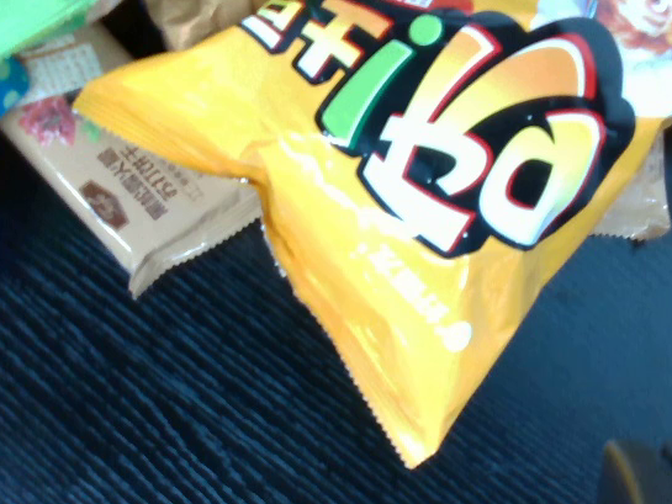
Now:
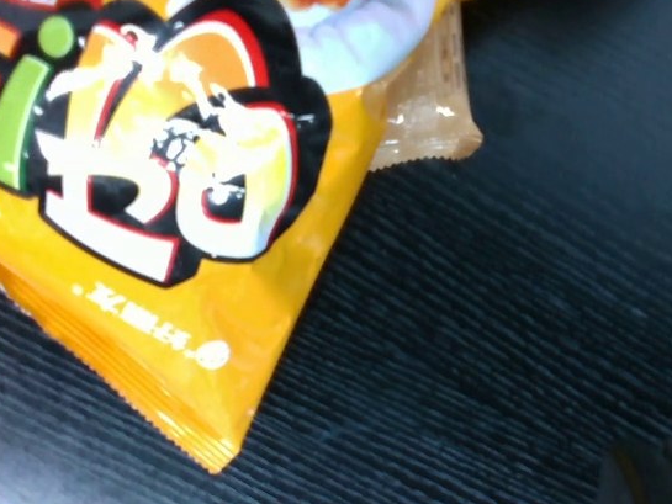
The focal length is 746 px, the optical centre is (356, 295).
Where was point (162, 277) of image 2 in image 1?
[446, 248]
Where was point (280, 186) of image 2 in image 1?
[573, 186]
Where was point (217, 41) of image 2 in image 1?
[563, 55]
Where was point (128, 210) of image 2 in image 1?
[439, 181]
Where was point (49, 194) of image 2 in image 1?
[374, 156]
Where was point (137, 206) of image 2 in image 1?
[448, 179]
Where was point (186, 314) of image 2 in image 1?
[453, 289]
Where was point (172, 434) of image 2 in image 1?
[384, 416]
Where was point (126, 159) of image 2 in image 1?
[454, 136]
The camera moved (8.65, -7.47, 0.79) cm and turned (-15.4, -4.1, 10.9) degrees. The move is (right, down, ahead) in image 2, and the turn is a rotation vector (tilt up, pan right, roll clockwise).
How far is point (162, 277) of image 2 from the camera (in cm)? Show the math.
Same point in image 1: (446, 248)
Lens distortion: small
Without the rotation = (446, 248) rotated by (15.4, 4.1, -10.9) degrees = (476, 14)
Parallax in x = 476 - 162 = 314 px
Pixels from centre = 476 - 356 = 120 px
Depth = (focal length × move right - pixels from centre × move ahead) / parallax = (746 × 8.65 - 120 × 0.79) / 314 = (6452.9 - 94.8) / 314 = 6358.1 / 314 = 20.2 cm
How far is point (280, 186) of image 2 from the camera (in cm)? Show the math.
Same point in image 1: (573, 186)
Lens distortion: small
Without the rotation = (573, 186) rotated by (15.4, 4.1, -10.9) degrees = (607, -88)
Parallax in x = 607 - 280 = 327 px
Pixels from centre = 607 - 356 = 251 px
Depth = (focal length × move right - pixels from centre × move ahead) / parallax = (746 × 8.65 - 251 × 0.79) / 327 = (6452.9 - 198.29) / 327 = 6254.61 / 327 = 19.1 cm
